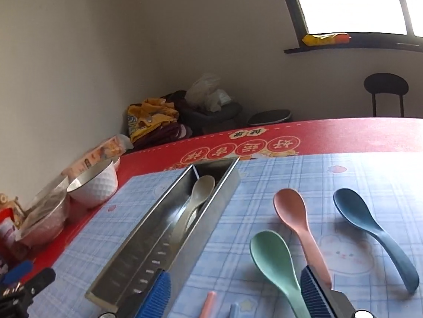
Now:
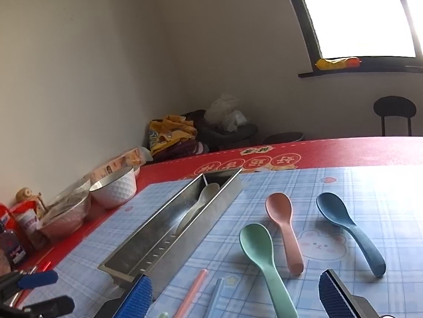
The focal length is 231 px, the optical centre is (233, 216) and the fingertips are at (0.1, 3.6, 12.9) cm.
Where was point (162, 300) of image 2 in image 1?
out of view
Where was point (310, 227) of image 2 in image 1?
[329, 230]
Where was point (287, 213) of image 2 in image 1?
[301, 215]
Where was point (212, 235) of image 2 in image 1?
[213, 243]
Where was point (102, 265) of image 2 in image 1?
[87, 291]
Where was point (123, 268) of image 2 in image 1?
[113, 291]
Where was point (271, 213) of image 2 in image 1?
[282, 215]
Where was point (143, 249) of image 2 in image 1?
[133, 263]
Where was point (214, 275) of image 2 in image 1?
[225, 298]
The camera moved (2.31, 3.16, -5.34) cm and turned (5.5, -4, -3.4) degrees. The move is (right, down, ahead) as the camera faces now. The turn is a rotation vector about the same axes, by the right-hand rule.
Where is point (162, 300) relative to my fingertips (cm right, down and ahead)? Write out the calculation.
Same point in image 1: out of view, so can't triangulate
Estimated depth ≈ 24.4 cm
Right of the camera ≈ -8.2 cm
Down from the camera ≈ 9.7 cm
Offset = (right, down, depth) - fingertips = (-8.2, 9.7, 24.4) - (0.1, 3.6, 12.9) = (-8.3, 6.1, 11.5) cm
Would the fingertips close on that exact spot? no
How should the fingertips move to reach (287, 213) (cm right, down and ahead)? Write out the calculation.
Same point in image 1: (301, 215)
Lens distortion: small
Without the rotation = (301, 215) rotated by (-5.5, 4, 3.4) degrees = (319, 242)
Shift in x = 319 - 287 = 32 px
Pixels from centre = 319 - 233 = 86 px
Depth = (focal length · move right - pixels from centre · move ahead) / shift = (231 · 2.31 - 86 · (-5.34)) / 32 = (533.61 - (-459.24)) / 32 = 992.85 / 32 = 31.0 cm
Right of the camera ≈ 7.4 cm
Down from the camera ≈ -0.3 cm
Offset = (right, down, depth) - fingertips = (7.4, -0.3, 31.0) - (0.1, 3.6, 12.9) = (7.3, -3.9, 18.1) cm
Would the fingertips close on that exact spot? no
